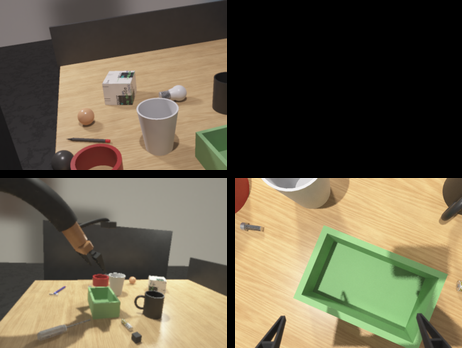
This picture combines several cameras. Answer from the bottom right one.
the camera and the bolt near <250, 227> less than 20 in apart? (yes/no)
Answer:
yes
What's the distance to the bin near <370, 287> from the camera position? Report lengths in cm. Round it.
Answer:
30 cm
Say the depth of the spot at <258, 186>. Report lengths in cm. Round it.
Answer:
33 cm
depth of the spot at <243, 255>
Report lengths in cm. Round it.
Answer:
32 cm
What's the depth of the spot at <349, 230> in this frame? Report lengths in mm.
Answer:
314 mm
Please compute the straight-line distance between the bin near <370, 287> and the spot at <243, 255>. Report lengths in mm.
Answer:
198 mm
